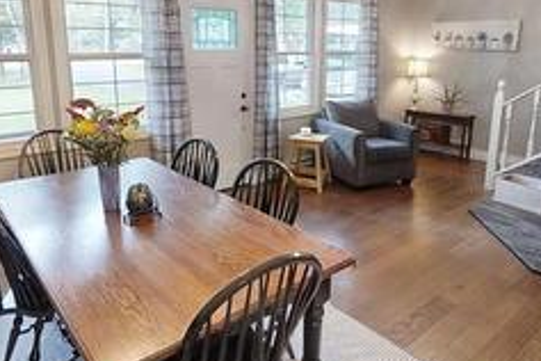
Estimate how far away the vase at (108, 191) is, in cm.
191.9
